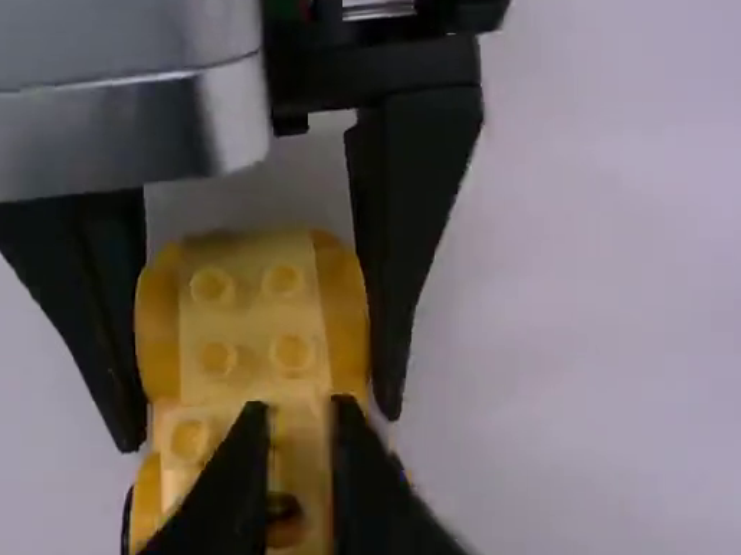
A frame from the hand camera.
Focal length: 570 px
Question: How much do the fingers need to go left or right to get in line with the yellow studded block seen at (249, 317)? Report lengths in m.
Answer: Left: 0.010 meters.

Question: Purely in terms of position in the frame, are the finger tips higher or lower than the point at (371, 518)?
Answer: Higher.

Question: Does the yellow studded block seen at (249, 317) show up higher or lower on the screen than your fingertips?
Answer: Higher.

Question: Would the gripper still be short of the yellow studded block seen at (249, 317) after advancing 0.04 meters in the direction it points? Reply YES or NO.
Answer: NO.

